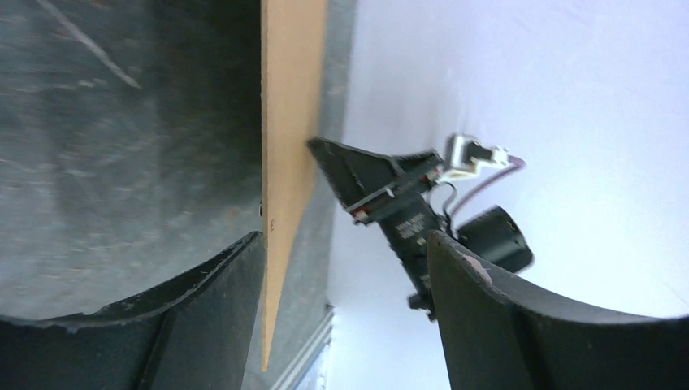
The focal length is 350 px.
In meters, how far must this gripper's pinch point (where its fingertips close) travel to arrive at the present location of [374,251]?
0.447

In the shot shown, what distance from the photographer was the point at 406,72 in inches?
20.16

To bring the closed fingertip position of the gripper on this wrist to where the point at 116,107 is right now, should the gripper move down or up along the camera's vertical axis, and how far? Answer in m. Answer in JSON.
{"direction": "up", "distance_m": 0.067}

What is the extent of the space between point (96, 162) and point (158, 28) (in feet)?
0.280

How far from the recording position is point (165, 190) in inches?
9.18

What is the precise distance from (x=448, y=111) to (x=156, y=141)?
0.400m

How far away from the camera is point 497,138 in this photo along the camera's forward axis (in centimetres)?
49.5

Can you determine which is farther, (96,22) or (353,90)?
(353,90)

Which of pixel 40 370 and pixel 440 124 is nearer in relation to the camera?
pixel 40 370

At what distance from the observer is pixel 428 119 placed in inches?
20.36

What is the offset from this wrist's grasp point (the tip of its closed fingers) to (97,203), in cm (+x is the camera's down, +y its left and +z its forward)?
(-1.5, 13.7, 4.1)

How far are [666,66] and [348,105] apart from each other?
1.312 feet

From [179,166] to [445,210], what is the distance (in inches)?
15.72

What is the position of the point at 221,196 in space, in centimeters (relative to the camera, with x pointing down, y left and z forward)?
(0.0, 10.6, 28.9)

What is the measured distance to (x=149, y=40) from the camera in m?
0.200

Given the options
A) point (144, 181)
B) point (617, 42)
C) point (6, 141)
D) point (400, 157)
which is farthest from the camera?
point (617, 42)

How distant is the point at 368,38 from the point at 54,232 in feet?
1.497

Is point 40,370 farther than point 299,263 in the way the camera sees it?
No

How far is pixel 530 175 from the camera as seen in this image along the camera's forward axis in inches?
19.38

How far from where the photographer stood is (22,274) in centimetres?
16.4

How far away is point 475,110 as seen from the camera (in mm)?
496

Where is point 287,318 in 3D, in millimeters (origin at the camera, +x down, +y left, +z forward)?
(163, 84, 467)

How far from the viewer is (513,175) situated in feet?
1.638

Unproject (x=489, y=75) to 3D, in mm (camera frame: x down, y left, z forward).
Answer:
(-166, -192, 481)

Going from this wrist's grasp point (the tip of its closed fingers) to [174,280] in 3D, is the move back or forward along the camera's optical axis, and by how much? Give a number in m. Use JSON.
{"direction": "back", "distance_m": 0.055}

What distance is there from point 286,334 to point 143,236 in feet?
0.999

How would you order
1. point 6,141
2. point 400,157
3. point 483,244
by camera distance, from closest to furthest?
point 6,141
point 400,157
point 483,244
